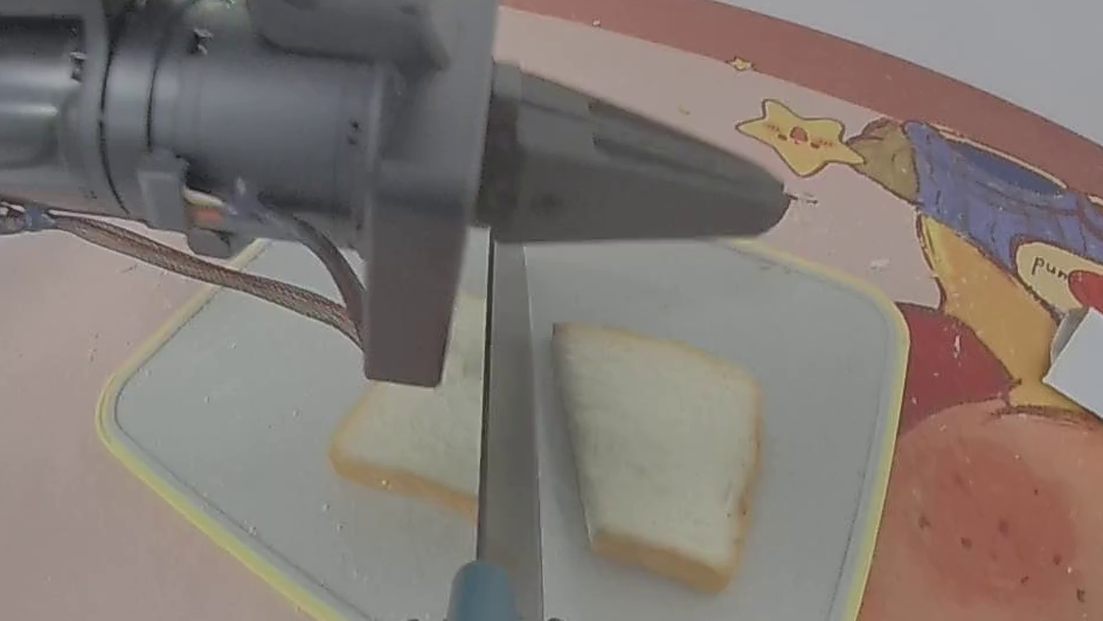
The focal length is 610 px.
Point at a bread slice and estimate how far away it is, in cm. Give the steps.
Location: (665, 425)
Opposite edges: (573, 443), (756, 478)
Apparent span = sqrt((756 - 573)^2 + (478 - 443)^2) = 186 px
Real span ≈ 5.4 cm
Depth = focal length * real span / apparent span = 610 * 5.4 / 186 = 17.7 cm
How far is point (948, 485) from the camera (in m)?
0.167
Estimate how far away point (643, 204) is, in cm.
13.1
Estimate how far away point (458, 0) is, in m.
0.128
